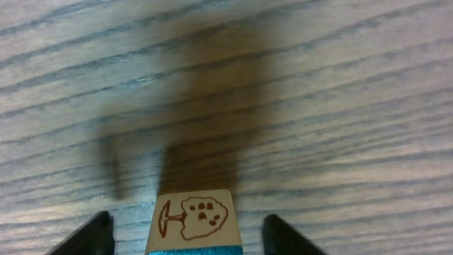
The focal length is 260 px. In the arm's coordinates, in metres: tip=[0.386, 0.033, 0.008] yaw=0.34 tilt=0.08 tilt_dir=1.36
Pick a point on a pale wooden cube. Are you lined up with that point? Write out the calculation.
Pale wooden cube: pixel (194, 242)
Spot straight below the gripper: (194, 227)
Offset right in the image ≈ 0.000 m
Offset up in the image ≈ 0.004 m
Image right, in the arm's axes = (cos(yaw), sin(yaw)) = (cos(0.34), sin(0.34)) = (0.943, 0.333)
Image up, in the arm's axes = (-sin(yaw), cos(yaw)) = (-0.333, 0.943)
Move = offset right × image right + offset up × image up = 0.000 × (0.943, 0.333) + 0.004 × (-0.333, 0.943) = (-0.001, 0.004) m
Target = tip + move = (0.386, 0.033) + (-0.001, 0.004) = (0.385, 0.037) m
Distance to move = √((-0.001)² + 0.004²) = 0.004 m
Lined up (within 0.02 m)? 0.004 < 0.02, so yes
